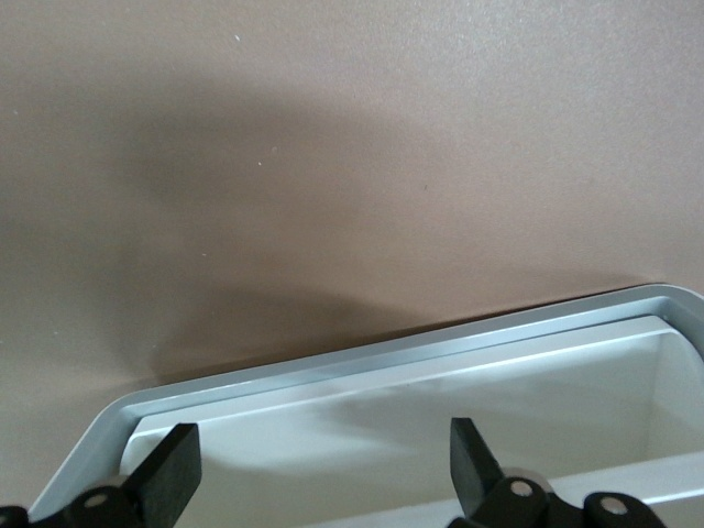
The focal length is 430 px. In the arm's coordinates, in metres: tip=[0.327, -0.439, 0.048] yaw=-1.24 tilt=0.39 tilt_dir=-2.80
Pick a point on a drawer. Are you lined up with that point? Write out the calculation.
Drawer: at (385, 362)
Going straight down, the gripper lands at: (332, 358)
Gap right in the picture ≈ 0.025 m
Gap up in the picture ≈ -0.001 m
Picture right, in the arm's axes = (cos(yaw), sin(yaw)) = (cos(-1.24), sin(-1.24)) = (0.325, -0.946)
Picture up, in the arm's axes = (-sin(yaw), cos(yaw)) = (0.946, 0.325)
Move = gap right × picture right + gap up × picture up = 0.025 × (0.325, -0.946) + (-0.001) × (0.946, 0.325) = (0.007, -0.024) m
New position = tip + move = (0.327, -0.439) + (0.007, -0.024) = (0.334, -0.463) m
Distance to move = √(0.007² + (-0.024)²) = 0.025 m
Lined up (within 0.02 m)? 0.025 ≥ 0.02, so no
